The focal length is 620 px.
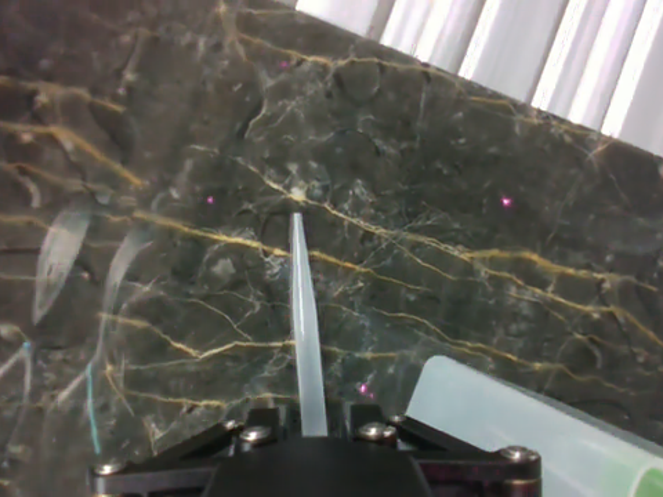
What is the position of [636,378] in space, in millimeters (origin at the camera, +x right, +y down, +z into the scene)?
(148, 63, 307)

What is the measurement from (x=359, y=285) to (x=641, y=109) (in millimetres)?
161

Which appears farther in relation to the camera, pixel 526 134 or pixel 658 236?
pixel 658 236

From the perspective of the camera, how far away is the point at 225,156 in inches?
9.81

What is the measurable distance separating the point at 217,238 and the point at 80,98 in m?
0.073

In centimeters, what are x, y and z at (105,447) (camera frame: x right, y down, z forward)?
(-8.9, 7.9, 24.7)

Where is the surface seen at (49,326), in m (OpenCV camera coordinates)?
(-0.108, 0.030, 0.238)

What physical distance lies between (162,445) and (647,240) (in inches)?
9.47

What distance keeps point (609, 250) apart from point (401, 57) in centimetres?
13.5

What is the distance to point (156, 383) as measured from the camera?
25.0cm

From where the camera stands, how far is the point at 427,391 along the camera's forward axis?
267 millimetres

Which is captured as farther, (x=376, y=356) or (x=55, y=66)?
(x=376, y=356)

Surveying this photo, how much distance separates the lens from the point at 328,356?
267mm

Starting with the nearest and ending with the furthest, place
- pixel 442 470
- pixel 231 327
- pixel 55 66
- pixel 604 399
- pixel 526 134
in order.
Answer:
pixel 442 470 < pixel 55 66 < pixel 231 327 < pixel 526 134 < pixel 604 399

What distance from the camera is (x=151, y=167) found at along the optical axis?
24.3 cm

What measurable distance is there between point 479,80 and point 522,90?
22mm

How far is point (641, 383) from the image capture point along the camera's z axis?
0.308 m

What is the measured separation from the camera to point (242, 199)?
252 millimetres

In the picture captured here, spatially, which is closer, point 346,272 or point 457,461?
point 457,461

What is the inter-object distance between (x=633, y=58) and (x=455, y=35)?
0.092m

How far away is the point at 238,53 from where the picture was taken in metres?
0.247

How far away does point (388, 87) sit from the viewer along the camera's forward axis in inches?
10.39

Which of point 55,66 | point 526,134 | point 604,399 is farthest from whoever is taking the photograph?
point 604,399
